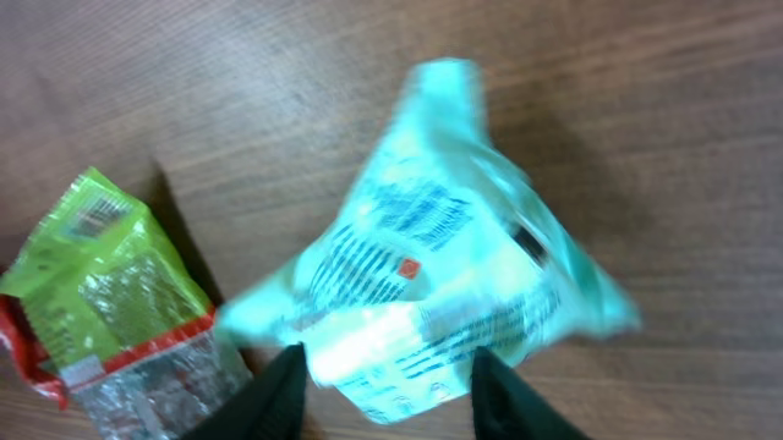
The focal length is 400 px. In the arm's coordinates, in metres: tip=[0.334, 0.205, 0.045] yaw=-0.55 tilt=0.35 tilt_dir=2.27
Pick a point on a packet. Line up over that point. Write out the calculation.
Packet: at (463, 270)
Going straight down, the gripper lands at: (389, 360)
Gap right in the image ≈ 0.014 m
Gap up in the image ≈ 0.023 m
Image right, in the arm's axes = (cos(yaw), sin(yaw)) = (cos(-0.55), sin(-0.55)) = (0.853, -0.523)
Image up, in the arm's axes = (-sin(yaw), cos(yaw)) = (0.523, 0.853)
Move = gap right · image right + gap up · image up = 0.014 · (0.853, -0.523) + 0.023 · (0.523, 0.853) = (0.024, 0.012) m
Target = tip + move = (0.334, 0.205) + (0.024, 0.012) = (0.358, 0.217) m
Distance to move = √(0.024² + 0.012²) = 0.027 m
Lined up to begin with (within 0.02 m)? 0.027 ≥ 0.02, so no
